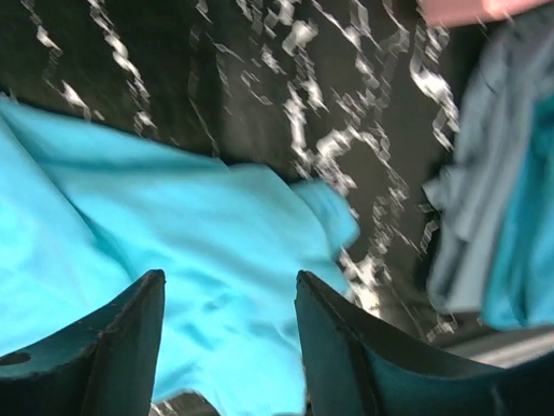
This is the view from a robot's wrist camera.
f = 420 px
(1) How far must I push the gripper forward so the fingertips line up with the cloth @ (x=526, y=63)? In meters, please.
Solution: 0.168m from the fingertips.
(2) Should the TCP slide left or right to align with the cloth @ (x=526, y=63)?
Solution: Right for the cloth @ (x=526, y=63).
